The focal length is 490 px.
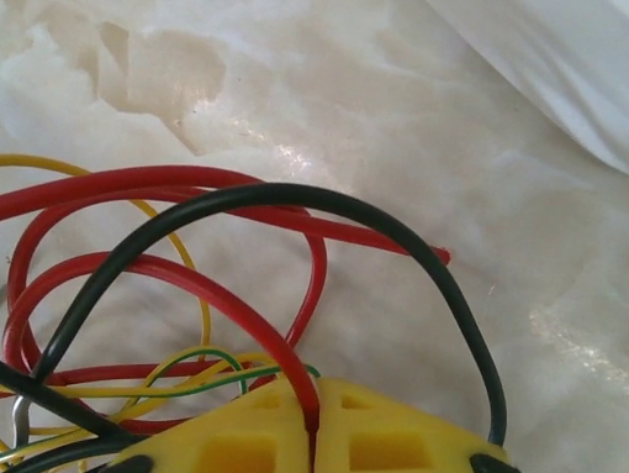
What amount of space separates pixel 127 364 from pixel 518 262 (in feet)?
0.330

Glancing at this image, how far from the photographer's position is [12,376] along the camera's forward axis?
0.076 m

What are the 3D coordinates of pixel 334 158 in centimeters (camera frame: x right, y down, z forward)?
(0.5, -1.9, 11.9)

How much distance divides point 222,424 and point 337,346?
0.052 meters

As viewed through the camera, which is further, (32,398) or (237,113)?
(237,113)

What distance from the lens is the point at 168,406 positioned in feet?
0.422

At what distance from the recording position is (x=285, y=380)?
0.088m

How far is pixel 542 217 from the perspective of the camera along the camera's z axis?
0.110 m

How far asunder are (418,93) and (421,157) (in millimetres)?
15

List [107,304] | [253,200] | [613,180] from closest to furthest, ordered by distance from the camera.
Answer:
[253,200] → [613,180] → [107,304]

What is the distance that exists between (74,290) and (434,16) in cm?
12.0

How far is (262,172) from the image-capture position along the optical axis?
0.403ft

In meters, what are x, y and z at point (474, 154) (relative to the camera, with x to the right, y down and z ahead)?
(0.037, -0.019, 0.112)

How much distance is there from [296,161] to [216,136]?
2.3 cm

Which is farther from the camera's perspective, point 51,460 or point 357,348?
point 357,348

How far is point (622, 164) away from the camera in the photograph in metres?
0.093

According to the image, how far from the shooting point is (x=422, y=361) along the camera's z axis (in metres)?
0.117

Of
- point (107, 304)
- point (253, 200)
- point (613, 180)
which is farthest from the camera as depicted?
point (107, 304)

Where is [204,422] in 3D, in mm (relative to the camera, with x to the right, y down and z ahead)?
(-17, 28, 73)

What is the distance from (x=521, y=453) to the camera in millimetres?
114

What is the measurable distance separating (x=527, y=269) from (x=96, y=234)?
0.366ft

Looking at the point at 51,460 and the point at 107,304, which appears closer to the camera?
the point at 51,460

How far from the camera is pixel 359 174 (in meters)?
0.118
